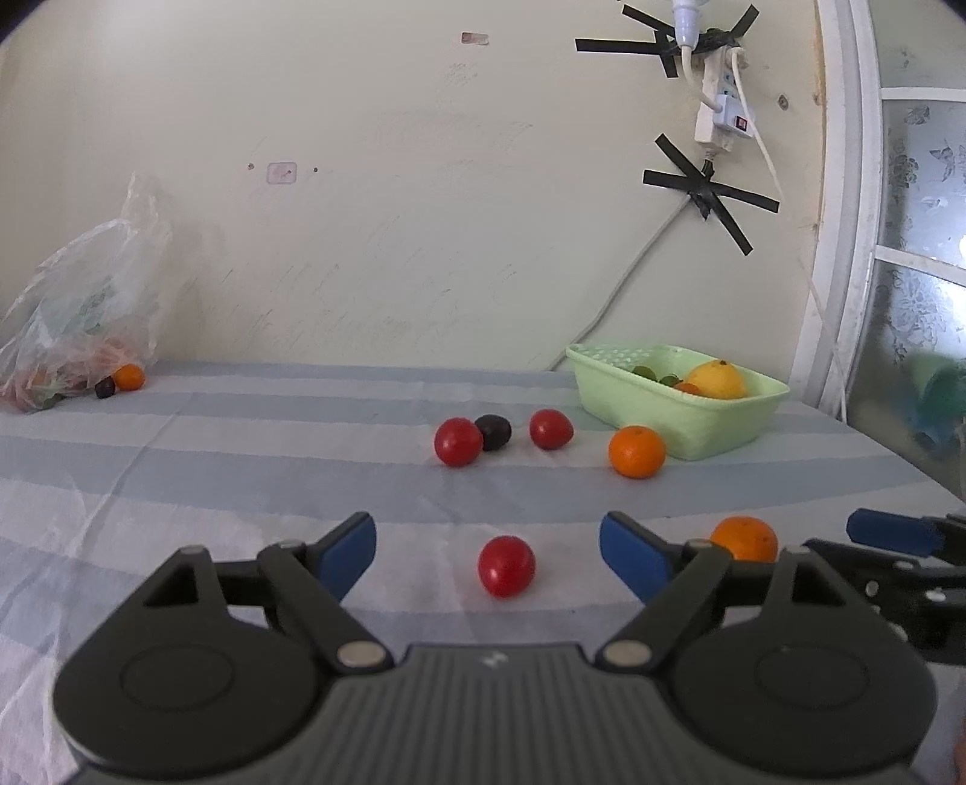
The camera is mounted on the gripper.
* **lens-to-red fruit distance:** 17.2 cm
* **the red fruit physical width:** 2.4 cm
